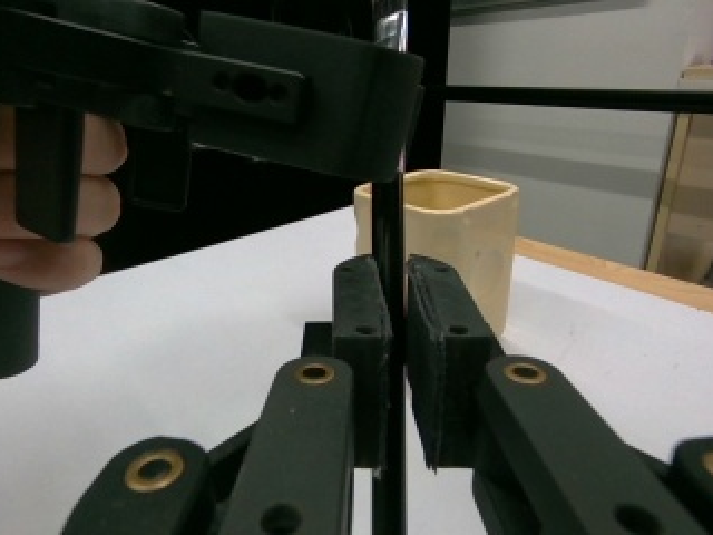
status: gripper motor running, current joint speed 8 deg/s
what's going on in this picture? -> a black gripper is closed around a thin dark rod over a white table, with a cream container behind it and someone's fingers at the left.
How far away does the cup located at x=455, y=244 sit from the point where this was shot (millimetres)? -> About 268 millimeters.
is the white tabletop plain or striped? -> plain
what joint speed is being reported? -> the reported joint speed is 8 deg/s.
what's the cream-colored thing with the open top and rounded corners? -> a squarish cup or pot
